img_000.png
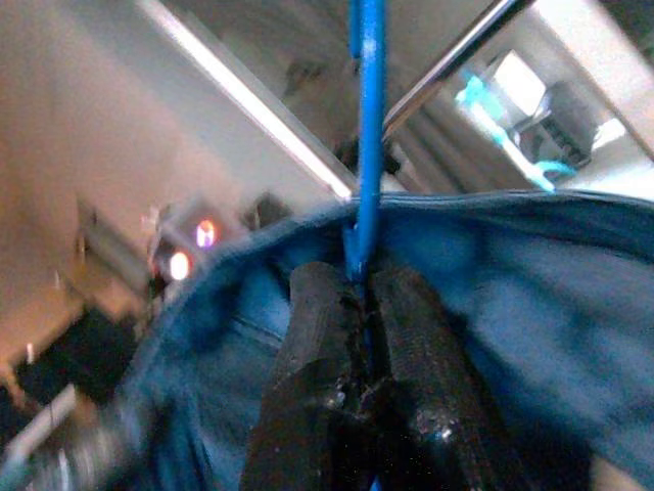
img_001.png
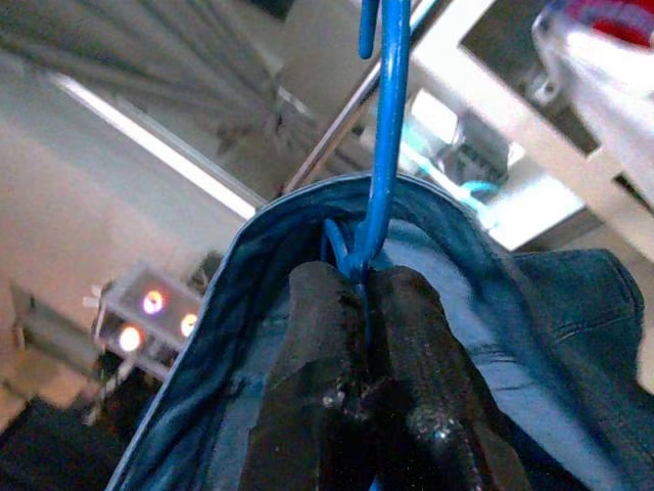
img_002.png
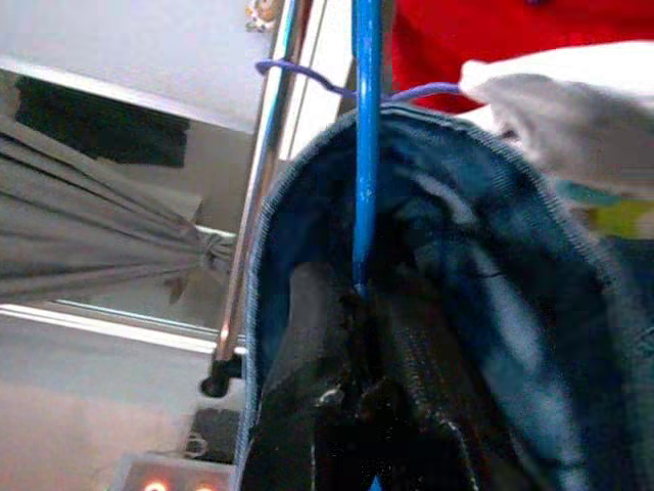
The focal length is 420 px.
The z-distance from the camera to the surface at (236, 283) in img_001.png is seven inches.
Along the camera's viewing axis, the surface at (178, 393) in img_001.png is seven inches out.
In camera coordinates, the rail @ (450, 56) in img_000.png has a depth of fourteen inches.
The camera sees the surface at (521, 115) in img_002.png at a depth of nine inches.
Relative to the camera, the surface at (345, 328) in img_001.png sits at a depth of three inches.
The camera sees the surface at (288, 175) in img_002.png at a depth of four inches.
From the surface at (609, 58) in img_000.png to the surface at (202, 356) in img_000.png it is thirty-one inches.
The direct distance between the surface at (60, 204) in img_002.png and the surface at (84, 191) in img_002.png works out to three inches.
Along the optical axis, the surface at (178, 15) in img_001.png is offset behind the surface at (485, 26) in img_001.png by sixteen inches.
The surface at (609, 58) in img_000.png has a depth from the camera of twenty-six inches.
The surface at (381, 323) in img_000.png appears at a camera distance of three inches.
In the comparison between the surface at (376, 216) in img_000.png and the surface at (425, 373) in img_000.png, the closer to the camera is the surface at (425, 373) in img_000.png.
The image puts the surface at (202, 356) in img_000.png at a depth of six inches.
